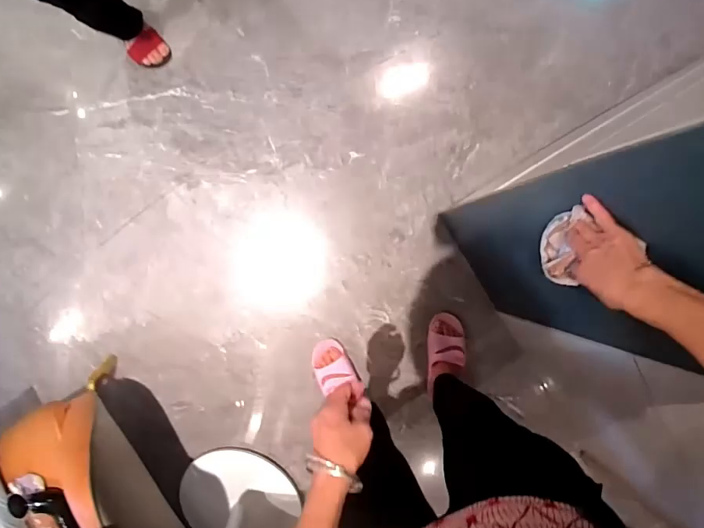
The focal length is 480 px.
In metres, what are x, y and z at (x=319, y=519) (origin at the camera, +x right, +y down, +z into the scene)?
(-0.040, 0.230, 0.396)

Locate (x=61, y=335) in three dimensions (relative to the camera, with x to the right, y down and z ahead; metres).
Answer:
(-0.799, 0.180, 1.118)

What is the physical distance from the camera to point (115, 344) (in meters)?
1.129

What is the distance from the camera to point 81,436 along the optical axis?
2.366 ft

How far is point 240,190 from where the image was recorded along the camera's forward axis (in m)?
1.141

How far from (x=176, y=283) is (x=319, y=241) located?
37.3 cm

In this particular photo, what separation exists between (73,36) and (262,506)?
4.468ft

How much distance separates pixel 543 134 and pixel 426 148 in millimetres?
303

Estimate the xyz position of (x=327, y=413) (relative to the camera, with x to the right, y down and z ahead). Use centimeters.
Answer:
(-2.9, 15.4, 48.4)

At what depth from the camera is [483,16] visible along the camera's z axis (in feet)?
3.719

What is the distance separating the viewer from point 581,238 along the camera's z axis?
50.0 cm

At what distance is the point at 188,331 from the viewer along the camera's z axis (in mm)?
1146

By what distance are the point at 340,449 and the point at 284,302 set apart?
717 mm

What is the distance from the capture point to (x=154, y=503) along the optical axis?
82.3 centimetres

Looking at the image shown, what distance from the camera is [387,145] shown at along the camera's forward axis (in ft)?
3.797

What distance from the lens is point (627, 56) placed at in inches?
44.92

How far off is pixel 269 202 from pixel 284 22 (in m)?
0.473
